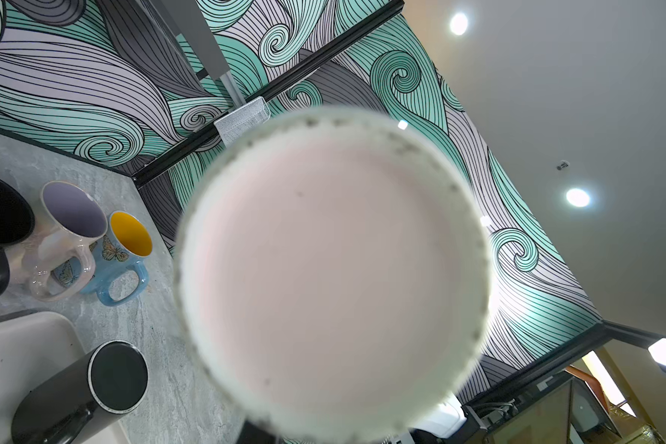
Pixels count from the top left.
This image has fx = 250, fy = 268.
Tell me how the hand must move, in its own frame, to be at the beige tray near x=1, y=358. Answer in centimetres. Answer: Left: 33.4 centimeters, down: 16.4 centimeters, forward: 13.4 centimeters.
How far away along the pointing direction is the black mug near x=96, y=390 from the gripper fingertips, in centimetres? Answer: 10.4 centimeters.
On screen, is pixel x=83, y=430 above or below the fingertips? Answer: Below.
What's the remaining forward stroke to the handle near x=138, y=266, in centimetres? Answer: 28.1 centimeters.
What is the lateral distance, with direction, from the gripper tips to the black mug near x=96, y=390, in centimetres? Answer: Left: 21.0 centimeters.
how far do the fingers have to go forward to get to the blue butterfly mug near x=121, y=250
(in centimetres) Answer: 26.9 centimeters.
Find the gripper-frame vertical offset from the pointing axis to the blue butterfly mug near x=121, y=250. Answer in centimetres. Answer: Down: 11.6 centimeters.
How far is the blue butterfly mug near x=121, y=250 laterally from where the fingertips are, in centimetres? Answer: Left: 26.7 centimeters.
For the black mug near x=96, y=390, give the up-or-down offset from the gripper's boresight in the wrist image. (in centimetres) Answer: Down: 17.2 centimeters.
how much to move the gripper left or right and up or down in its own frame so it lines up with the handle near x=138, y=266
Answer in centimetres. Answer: Left: 25.8 centimeters, down: 15.2 centimeters.
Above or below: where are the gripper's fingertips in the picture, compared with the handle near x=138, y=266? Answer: Below.
